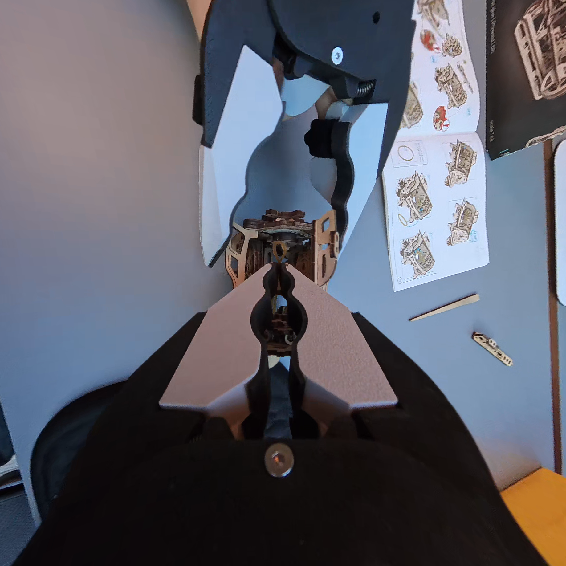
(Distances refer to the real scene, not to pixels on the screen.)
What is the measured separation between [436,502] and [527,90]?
37.8 centimetres

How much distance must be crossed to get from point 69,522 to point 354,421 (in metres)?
0.059

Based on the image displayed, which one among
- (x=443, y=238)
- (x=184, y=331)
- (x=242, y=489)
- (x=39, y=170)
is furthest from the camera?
(x=443, y=238)

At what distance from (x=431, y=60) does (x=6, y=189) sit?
374mm

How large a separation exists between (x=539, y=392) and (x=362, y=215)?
371 mm

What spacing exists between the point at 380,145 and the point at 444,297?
8.12 inches

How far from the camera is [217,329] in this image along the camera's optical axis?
0.288 feet

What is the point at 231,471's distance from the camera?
0.048 meters

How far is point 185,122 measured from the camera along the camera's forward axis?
0.613 ft

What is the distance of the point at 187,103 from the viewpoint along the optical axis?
0.613ft

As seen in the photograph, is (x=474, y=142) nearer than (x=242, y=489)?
No

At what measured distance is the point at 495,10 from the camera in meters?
0.272

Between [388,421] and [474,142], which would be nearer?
[388,421]

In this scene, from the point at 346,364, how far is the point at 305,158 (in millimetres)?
197

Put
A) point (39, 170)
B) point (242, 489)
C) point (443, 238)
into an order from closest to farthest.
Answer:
point (242, 489) < point (39, 170) < point (443, 238)

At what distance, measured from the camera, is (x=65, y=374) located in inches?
6.67

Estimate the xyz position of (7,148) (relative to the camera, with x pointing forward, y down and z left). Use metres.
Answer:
(0.155, -0.083, 0.170)

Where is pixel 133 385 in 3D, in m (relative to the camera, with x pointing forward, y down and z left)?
(0.069, 0.029, 0.042)

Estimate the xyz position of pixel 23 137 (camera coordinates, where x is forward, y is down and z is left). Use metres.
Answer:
(0.157, -0.091, 0.163)

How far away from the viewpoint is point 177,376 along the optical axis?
0.233ft

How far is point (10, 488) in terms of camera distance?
10.42 inches

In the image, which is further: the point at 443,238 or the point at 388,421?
the point at 443,238

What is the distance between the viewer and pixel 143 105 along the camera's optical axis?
178 mm
